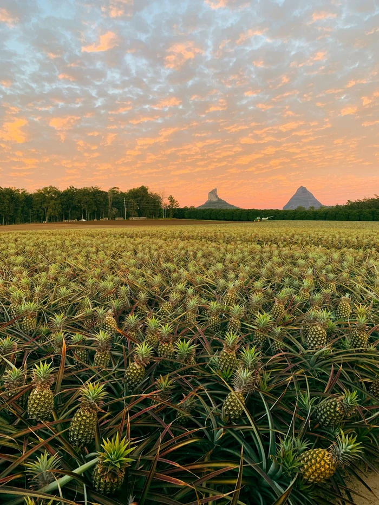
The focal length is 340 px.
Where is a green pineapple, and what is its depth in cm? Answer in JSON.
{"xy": [86, 414], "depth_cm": 139.8}
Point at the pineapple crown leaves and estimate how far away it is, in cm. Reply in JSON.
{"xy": [115, 453], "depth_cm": 118.9}
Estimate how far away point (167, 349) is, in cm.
209.4
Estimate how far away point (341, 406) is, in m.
1.64
